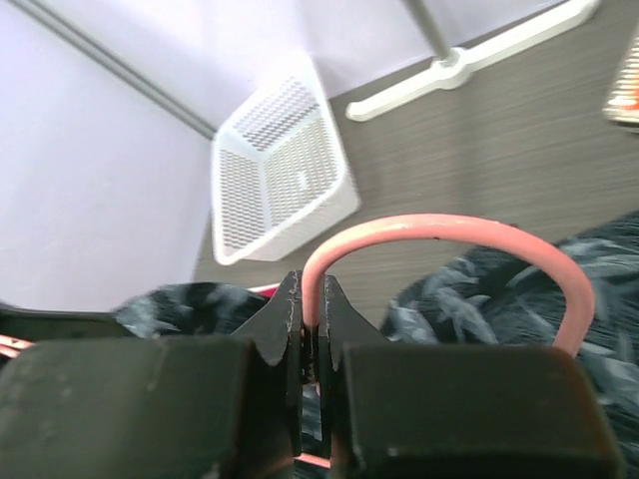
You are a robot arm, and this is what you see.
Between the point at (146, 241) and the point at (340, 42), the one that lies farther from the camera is the point at (146, 241).
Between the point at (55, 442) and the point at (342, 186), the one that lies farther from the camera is the point at (342, 186).
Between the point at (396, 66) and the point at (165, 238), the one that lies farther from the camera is the point at (165, 238).
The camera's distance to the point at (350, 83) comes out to 29.5 inches.
